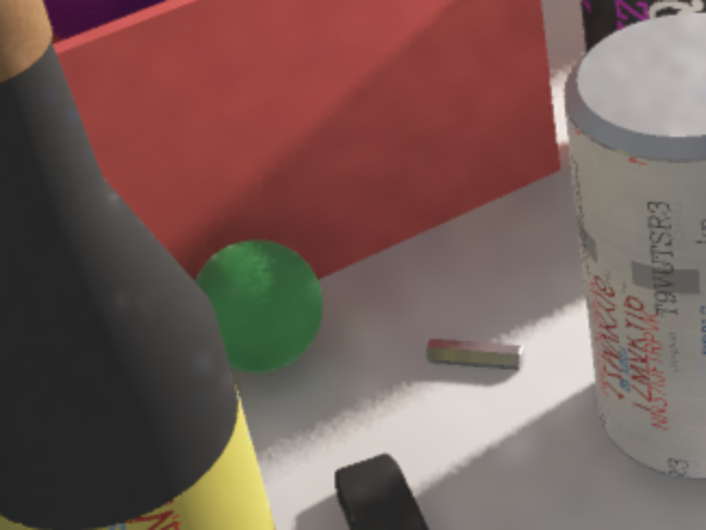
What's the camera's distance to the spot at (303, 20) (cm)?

53.9 cm

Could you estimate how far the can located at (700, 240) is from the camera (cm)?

43.5 cm

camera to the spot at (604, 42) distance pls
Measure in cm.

45.9 cm

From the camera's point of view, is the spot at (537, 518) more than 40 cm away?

Yes

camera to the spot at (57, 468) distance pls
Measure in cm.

34.9 cm

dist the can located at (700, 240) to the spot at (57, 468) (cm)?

17.7 cm

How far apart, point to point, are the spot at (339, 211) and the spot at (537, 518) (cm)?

14.0 cm

